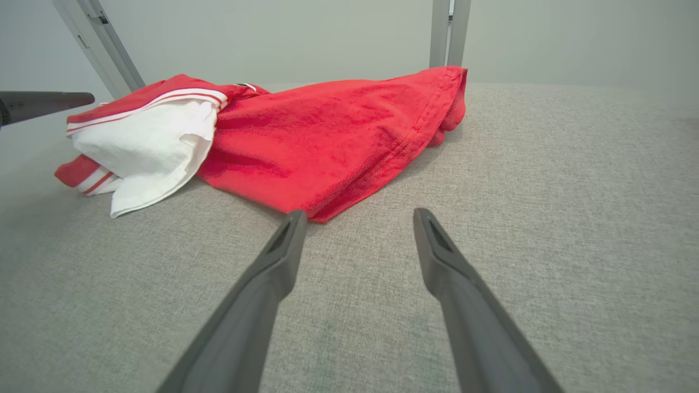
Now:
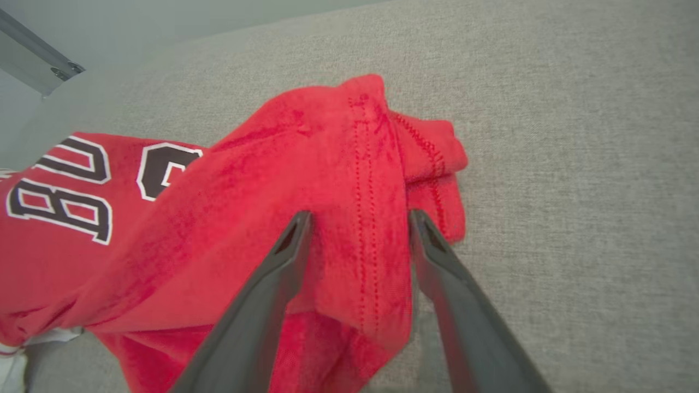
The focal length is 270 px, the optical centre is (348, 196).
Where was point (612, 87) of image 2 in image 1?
[519, 108]
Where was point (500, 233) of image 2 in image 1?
[456, 145]
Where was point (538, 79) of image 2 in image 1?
[482, 103]
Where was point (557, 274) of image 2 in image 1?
[483, 158]
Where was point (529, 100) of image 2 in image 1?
[476, 109]
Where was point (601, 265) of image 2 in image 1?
[505, 156]
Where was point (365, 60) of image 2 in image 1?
hidden
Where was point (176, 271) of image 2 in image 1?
[282, 132]
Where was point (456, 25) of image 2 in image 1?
hidden
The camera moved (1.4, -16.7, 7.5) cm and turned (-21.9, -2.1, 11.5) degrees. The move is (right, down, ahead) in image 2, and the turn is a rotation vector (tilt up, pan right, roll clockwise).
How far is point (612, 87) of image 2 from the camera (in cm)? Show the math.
Match in image 1: (519, 108)
Lens distortion: too large to triangulate
Depth ≈ 14.1 cm
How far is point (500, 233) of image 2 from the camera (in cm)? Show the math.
Match in image 1: (456, 145)
Lens distortion: small
Without the rotation = (456, 145) rotated by (21.9, 2.1, -11.5) degrees = (463, -6)
Disparity in y = -6 − 233 = -239 px
Pixels from centre = -6 − 196 = -202 px
Depth = (focal length × move down − pixels from centre × move ahead) / disparity = (270 × (-16.7) − (-202) × 7.5) / (-239) = (-4509 − (-1515)) / (-239) = -2994 / (-239) = 12.5 cm
